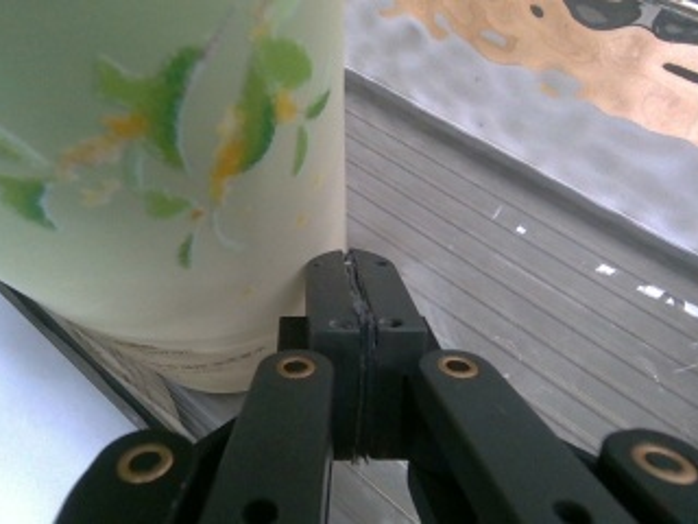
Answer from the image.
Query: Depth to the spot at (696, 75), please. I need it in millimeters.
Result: 134 millimeters
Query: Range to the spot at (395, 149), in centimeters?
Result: 19.7 centimeters
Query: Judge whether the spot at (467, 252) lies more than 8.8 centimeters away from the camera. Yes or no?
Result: yes
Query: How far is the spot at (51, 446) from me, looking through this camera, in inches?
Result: 5.8 inches
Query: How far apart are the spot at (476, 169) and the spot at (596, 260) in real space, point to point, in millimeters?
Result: 55 millimeters
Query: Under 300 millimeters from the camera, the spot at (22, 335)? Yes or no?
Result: yes
